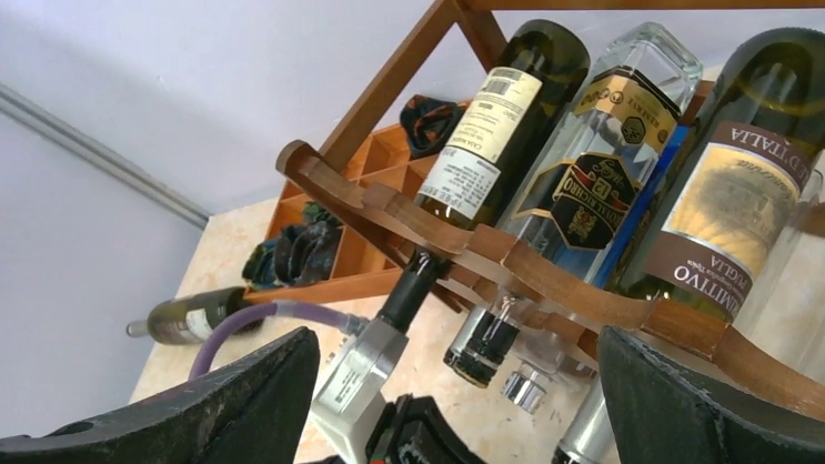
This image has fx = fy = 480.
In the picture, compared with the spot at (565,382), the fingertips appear higher.
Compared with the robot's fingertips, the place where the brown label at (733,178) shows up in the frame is higher.
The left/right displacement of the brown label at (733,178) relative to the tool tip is 14.7 cm to the right.
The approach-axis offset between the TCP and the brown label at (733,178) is 12.4 cm.
